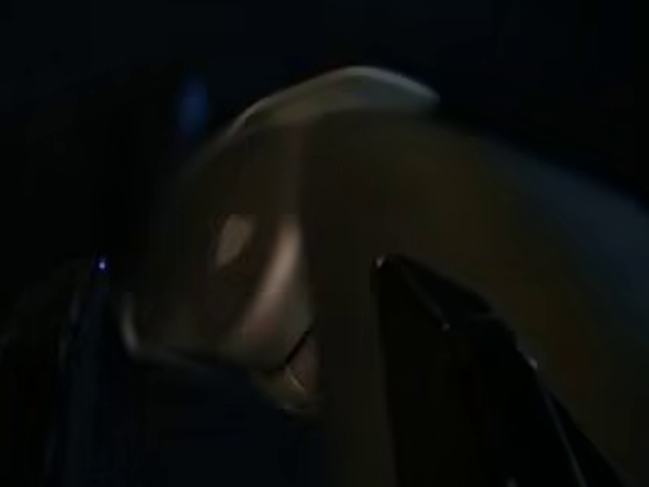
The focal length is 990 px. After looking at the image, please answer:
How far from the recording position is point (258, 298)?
330 millimetres

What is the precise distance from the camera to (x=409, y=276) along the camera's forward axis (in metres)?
0.11

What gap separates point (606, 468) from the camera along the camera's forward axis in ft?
0.28

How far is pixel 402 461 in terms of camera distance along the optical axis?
0.10 m

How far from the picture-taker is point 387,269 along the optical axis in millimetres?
116

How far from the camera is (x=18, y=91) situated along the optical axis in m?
0.60
